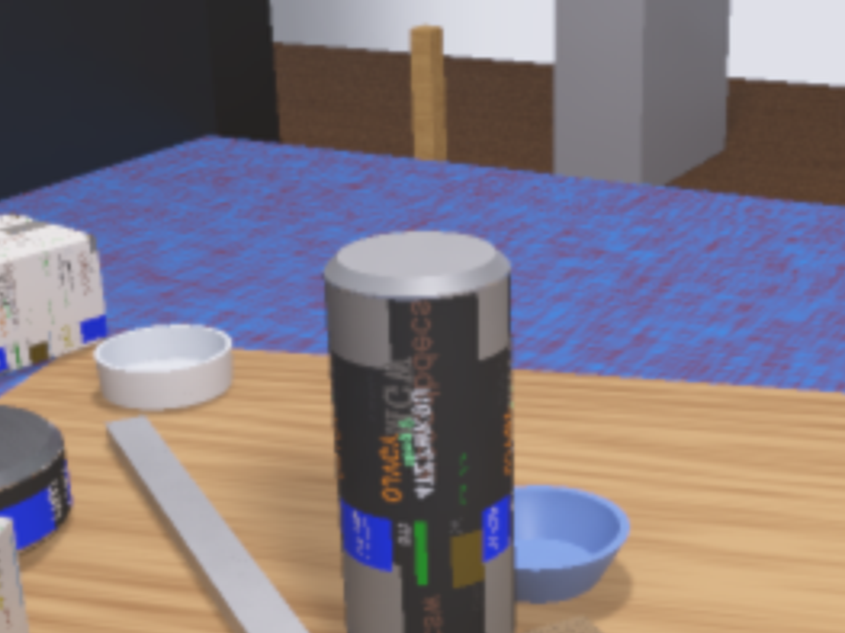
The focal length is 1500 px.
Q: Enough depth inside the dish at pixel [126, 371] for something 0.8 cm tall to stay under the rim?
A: yep
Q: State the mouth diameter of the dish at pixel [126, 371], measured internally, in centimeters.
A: 5.8
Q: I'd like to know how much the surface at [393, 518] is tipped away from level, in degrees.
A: 90
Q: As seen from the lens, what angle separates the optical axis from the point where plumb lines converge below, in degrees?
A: 71
